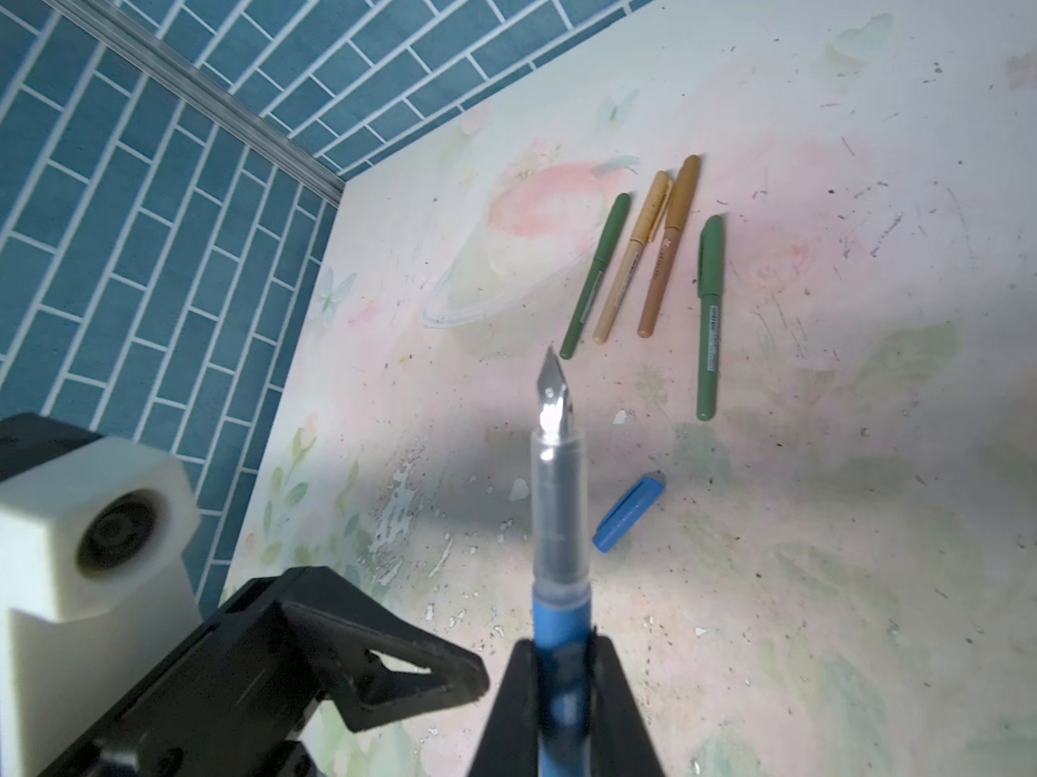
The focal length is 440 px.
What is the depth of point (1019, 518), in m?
0.195
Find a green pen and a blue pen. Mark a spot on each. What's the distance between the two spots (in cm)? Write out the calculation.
Green pen: at (619, 210), depth ≈ 36.9 cm
Blue pen: at (558, 451), depth ≈ 8.1 cm
Offset across the image ≈ 17.2 cm
Depth offset = 36.9 - 8.1 = 28.8 cm
Straight-line distance = sqrt(offset across the image^2 + depth offset^2) = sqrt(17.2^2 + 28.8^2) = 33.5 cm
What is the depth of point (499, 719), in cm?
7.1
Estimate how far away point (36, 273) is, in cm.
50.3
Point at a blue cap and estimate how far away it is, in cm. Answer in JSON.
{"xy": [645, 492], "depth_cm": 28.6}
